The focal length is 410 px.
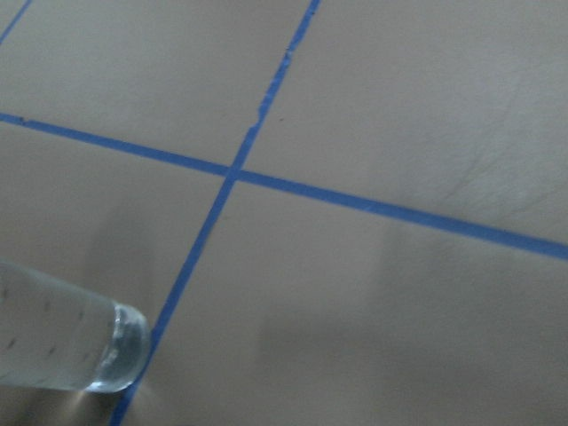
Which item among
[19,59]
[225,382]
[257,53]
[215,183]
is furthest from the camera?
[19,59]

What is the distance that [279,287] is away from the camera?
284 millimetres

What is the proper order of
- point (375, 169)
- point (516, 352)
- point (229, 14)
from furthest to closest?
1. point (229, 14)
2. point (375, 169)
3. point (516, 352)

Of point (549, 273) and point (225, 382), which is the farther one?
point (225, 382)

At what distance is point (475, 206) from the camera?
0.27 metres

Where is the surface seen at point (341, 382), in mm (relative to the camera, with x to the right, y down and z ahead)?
(34, 104, 249)

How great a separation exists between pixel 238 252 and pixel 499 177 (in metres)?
0.19

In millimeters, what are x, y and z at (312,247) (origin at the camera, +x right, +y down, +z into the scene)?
(20, 25, 289)

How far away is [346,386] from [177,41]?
1.181 feet

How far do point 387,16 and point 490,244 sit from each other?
0.22 m

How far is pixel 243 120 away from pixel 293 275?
0.482ft

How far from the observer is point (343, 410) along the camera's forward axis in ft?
0.80

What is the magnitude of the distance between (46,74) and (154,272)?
0.973ft

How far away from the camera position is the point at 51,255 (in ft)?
1.15

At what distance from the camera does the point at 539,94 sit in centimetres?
29.0

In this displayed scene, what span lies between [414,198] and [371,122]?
0.07m

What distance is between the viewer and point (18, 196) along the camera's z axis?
15.33 inches

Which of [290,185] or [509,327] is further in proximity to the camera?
[290,185]

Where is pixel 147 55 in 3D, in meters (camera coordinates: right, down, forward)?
(-0.142, -0.161, 0.423)

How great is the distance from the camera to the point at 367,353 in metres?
0.25

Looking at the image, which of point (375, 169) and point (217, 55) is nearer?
point (375, 169)

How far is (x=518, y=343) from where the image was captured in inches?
9.16

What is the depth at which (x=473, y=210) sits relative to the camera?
27.0 centimetres
